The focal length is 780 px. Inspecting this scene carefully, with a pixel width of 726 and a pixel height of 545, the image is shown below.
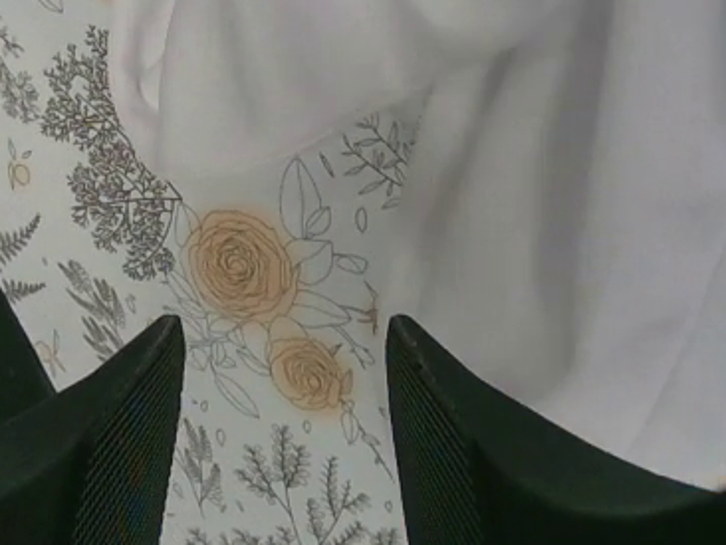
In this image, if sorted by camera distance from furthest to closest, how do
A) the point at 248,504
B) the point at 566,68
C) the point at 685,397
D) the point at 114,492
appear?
the point at 248,504 > the point at 685,397 > the point at 566,68 > the point at 114,492

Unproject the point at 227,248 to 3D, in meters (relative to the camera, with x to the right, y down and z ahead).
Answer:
(-0.044, -0.008, 0.249)

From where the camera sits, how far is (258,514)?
28.8 cm

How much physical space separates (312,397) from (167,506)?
91 mm

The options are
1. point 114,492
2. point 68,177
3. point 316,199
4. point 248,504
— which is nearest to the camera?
point 114,492

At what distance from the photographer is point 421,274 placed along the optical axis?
0.220 meters

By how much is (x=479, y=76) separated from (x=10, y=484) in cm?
15.2

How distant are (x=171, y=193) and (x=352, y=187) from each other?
6.3 cm

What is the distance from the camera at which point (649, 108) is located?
0.180m

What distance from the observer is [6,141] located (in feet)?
0.871

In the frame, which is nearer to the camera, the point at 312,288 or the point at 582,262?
the point at 582,262

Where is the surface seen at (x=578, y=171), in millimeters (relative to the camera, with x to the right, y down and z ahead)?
(51, -24, 190)

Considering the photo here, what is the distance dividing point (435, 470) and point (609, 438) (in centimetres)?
13.1

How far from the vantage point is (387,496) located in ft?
0.867

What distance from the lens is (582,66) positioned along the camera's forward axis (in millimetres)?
181

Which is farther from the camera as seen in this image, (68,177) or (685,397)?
(68,177)

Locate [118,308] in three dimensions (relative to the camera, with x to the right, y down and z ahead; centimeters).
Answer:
(-8.9, 1.3, 27.6)

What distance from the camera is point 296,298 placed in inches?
9.73

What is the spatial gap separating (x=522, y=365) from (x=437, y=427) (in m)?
0.122

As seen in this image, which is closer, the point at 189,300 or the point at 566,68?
the point at 566,68

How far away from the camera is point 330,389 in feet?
0.840

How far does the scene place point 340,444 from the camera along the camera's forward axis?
263mm

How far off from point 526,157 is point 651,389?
6.9cm
